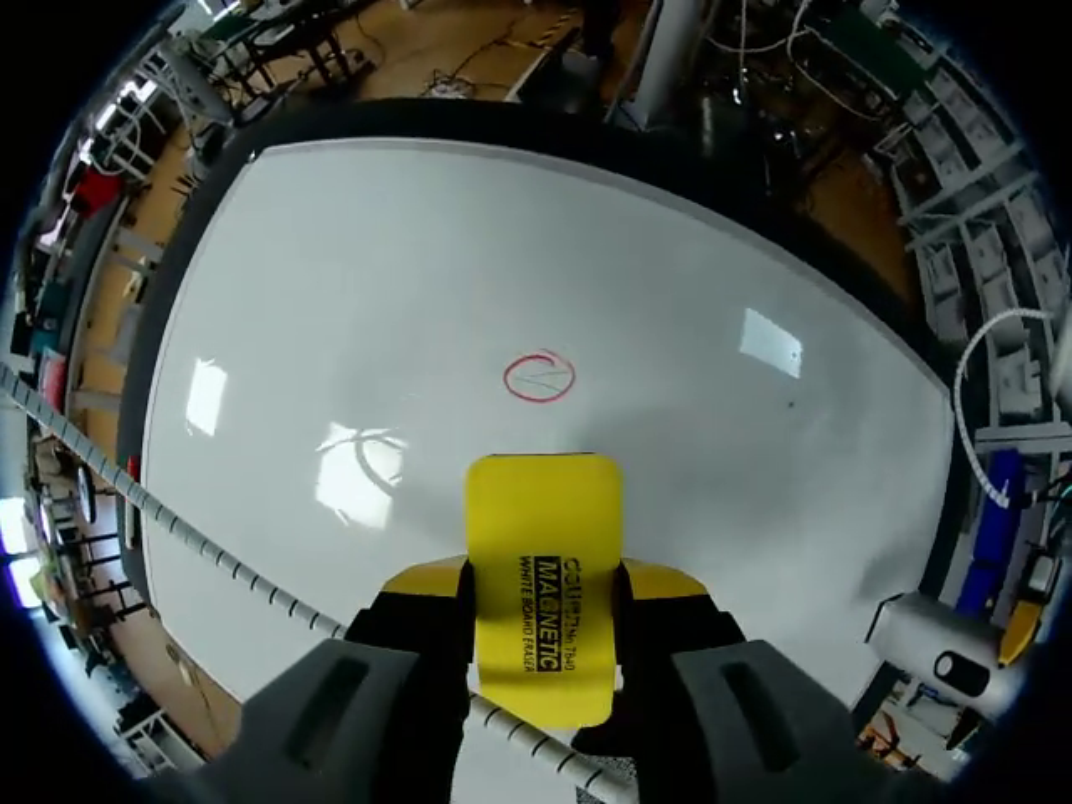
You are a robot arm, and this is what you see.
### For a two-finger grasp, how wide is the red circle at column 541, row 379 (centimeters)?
4 cm

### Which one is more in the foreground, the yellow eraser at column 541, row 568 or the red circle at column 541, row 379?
the yellow eraser

